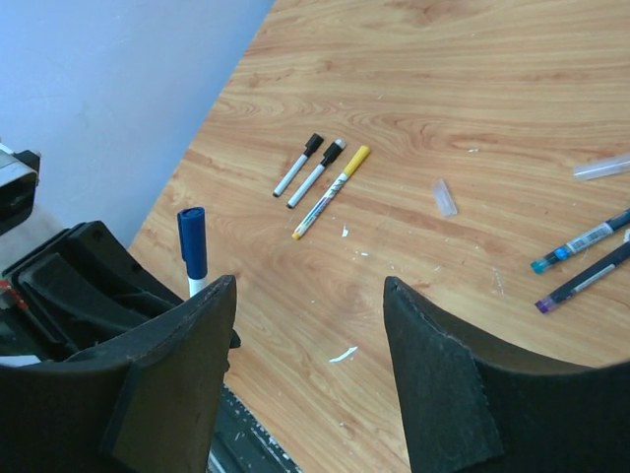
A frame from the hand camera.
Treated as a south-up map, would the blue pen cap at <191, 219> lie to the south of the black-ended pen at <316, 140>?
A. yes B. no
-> B.
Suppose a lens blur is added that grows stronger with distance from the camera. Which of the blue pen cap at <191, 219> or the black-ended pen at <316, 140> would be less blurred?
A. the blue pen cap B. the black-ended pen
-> A.
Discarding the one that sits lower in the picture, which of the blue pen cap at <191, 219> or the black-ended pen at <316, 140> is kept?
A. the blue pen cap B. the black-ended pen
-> B.
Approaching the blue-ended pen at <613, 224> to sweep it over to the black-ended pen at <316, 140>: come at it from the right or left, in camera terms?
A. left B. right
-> B.
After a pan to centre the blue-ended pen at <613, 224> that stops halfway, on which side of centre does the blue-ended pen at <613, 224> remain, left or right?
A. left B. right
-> B.
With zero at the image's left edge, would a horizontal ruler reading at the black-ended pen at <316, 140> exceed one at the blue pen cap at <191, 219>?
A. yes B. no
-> A.
